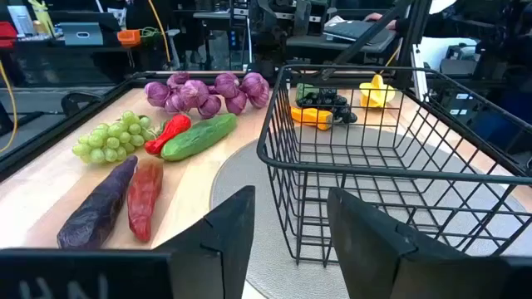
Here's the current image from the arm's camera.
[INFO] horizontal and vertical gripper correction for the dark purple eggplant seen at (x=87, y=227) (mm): left 186 and down 102
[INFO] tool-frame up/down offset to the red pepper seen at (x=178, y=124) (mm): down 57
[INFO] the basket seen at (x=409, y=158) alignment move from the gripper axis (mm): right 217 and down 104
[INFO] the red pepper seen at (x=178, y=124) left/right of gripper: left
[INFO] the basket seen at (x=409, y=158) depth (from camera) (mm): 435
